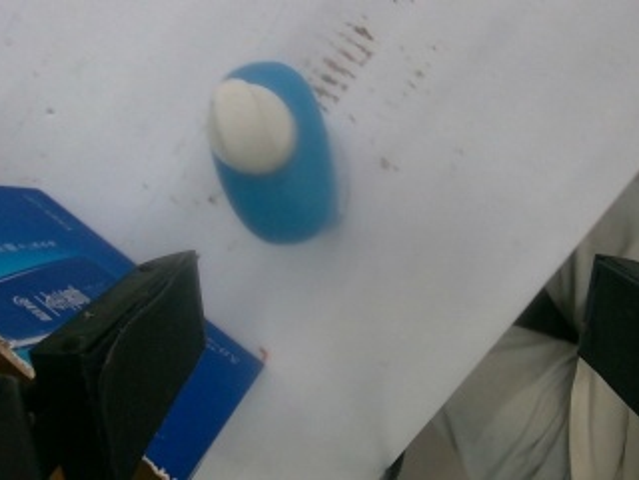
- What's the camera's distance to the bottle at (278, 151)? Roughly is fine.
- 167 mm
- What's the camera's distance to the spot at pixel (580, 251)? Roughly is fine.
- 485 mm
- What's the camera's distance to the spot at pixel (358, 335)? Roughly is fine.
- 359 mm
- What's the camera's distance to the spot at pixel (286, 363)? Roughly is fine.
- 369 mm
